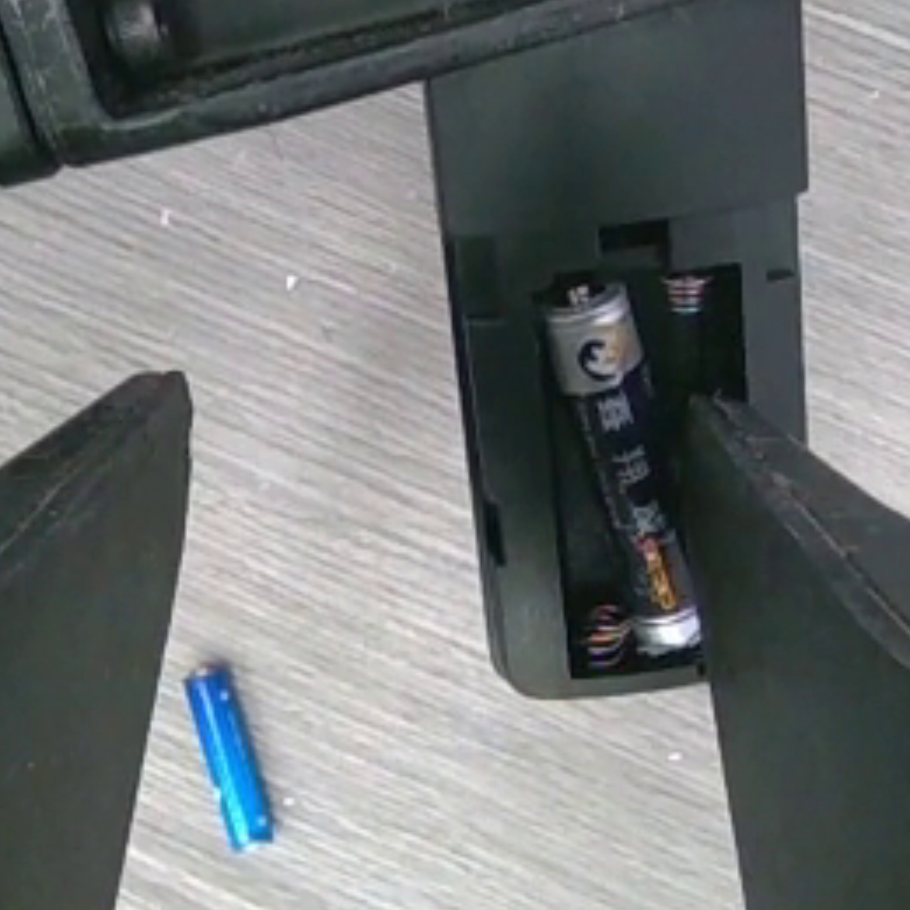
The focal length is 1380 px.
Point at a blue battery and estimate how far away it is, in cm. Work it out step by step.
Location: (229, 764)
Opposite edges: (202, 671), (256, 844)
Size in pixels = √((256 − 202)² + (844 − 671)²) = 181 px
True size ≈ 4.2 cm
Depth = focal length × true size ÷ size in pixels = 1380 × 4.2 ÷ 181 = 32.0 cm
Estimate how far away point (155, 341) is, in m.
0.333
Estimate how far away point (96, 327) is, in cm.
33.4
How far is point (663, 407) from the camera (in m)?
0.148
